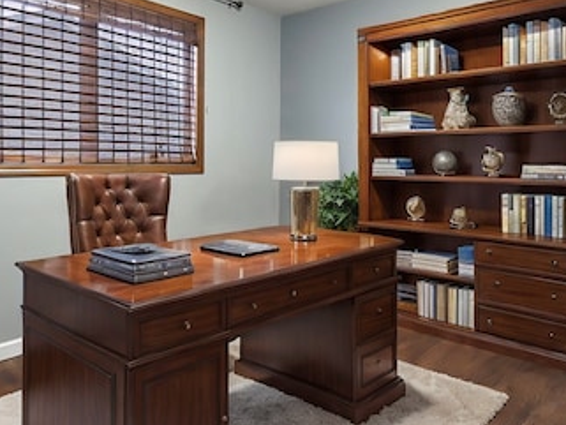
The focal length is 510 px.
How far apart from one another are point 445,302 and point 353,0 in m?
2.51

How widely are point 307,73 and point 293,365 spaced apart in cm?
273

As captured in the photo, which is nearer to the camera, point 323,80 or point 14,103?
point 14,103

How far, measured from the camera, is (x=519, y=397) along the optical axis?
2.59 meters

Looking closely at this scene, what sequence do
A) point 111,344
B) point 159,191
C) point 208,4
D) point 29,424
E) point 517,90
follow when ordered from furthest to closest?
point 208,4 → point 517,90 → point 159,191 → point 29,424 → point 111,344

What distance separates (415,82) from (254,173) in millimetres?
1648

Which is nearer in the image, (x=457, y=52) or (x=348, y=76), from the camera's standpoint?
(x=457, y=52)

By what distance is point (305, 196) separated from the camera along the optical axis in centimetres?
241

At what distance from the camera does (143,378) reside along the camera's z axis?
1484 mm

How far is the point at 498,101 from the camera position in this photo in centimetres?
315

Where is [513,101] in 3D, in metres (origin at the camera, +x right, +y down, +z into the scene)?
(1.43, -0.70, 3.09)

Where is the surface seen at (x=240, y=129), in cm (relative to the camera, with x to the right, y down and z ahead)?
(-36, -72, 429)

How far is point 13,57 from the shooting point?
9.29ft

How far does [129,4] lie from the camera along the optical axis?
335cm

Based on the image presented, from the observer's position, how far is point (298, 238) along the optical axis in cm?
243

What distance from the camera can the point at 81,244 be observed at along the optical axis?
7.60 feet

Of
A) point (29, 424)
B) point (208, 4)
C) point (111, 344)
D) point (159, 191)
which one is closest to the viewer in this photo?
point (111, 344)

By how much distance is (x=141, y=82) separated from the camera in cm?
352

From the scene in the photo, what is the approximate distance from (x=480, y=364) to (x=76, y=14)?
10.5ft

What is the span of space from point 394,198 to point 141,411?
283 cm

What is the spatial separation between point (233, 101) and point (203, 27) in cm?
65

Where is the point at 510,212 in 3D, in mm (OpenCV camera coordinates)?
(1414, -13, 3175)

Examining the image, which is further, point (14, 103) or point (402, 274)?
point (402, 274)
